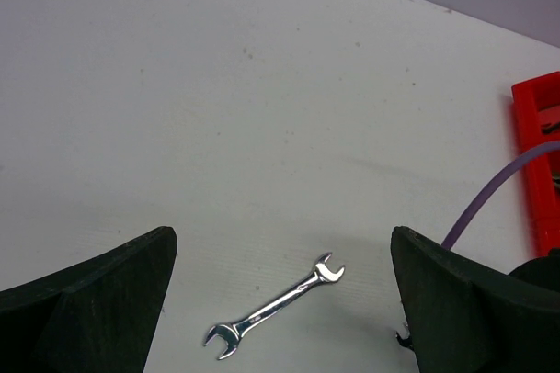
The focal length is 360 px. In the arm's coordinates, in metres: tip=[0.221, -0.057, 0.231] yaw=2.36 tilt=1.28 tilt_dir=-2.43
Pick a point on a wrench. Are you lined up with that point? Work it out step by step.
Wrench: pixel (234, 332)
Spot straight below the gripper: (228, 298)
Gap right in the picture ≈ 0.008 m
Gap up in the picture ≈ -0.032 m
Picture right, in the arm's axes = (cos(yaw), sin(yaw)) = (cos(2.36), sin(2.36)) = (-0.710, 0.704)
Picture up, in the arm's axes = (-sin(yaw), cos(yaw)) = (-0.704, -0.710)
Move = gap right · picture right + gap up · picture up = 0.008 · (-0.710, 0.704) + (-0.032) · (-0.704, -0.710) = (0.017, 0.028) m
Target = tip + move = (0.221, -0.057) + (0.017, 0.028) = (0.238, -0.029) m
Distance to move = √(0.017² + 0.028²) = 0.033 m
Lined up (within 0.02 m)? 0.033 ≥ 0.02, so no
